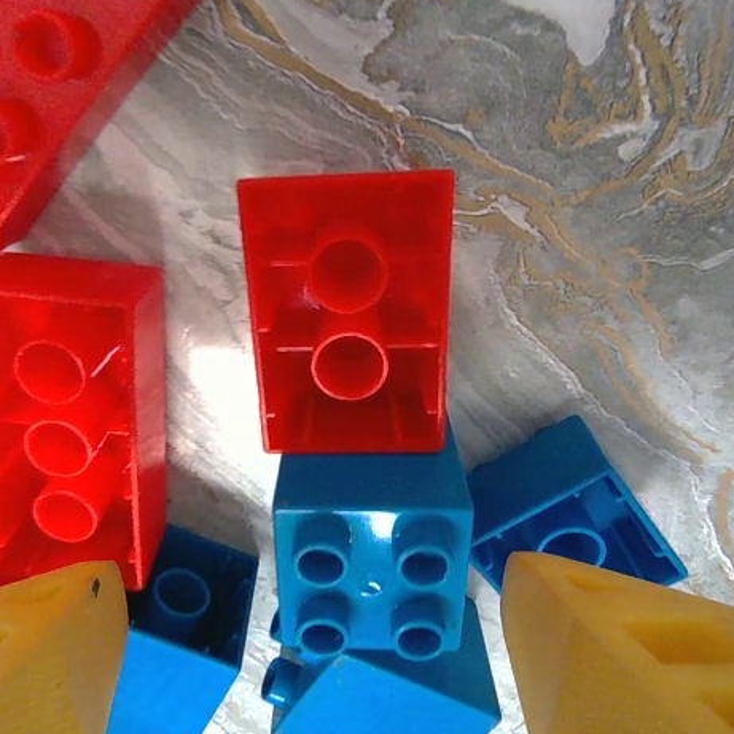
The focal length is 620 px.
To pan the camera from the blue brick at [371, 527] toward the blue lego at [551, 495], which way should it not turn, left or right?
Left
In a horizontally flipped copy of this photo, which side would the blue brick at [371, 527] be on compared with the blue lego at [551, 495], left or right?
Right
